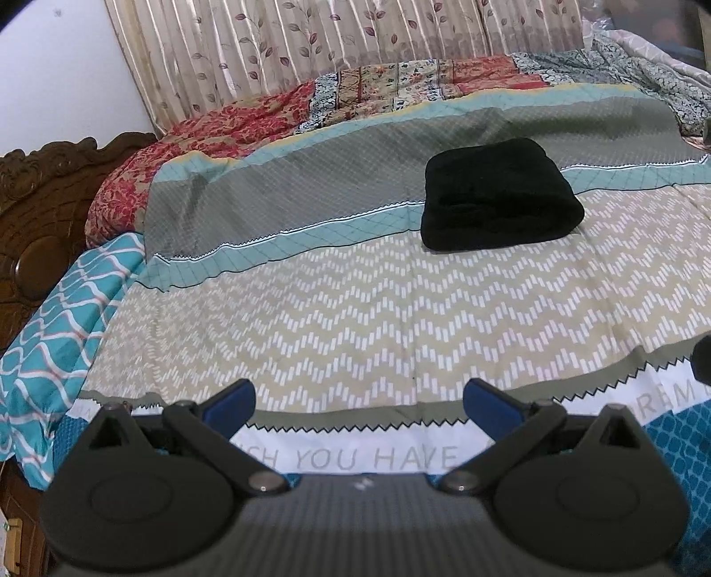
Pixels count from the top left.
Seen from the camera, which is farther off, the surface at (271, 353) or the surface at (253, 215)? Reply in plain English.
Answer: the surface at (253, 215)
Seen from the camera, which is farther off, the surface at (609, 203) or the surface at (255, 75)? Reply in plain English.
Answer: the surface at (255, 75)
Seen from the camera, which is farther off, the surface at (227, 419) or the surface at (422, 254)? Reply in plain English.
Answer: the surface at (422, 254)
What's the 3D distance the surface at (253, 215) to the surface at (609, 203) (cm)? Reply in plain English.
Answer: Roughly 67.5 centimetres in a straight line.
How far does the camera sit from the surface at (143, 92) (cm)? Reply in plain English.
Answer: Around 107.8 centimetres.
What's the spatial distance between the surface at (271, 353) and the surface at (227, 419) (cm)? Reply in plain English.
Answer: 27.0 centimetres
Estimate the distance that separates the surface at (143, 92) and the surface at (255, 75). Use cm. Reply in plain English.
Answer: Looks like 59.2 centimetres.
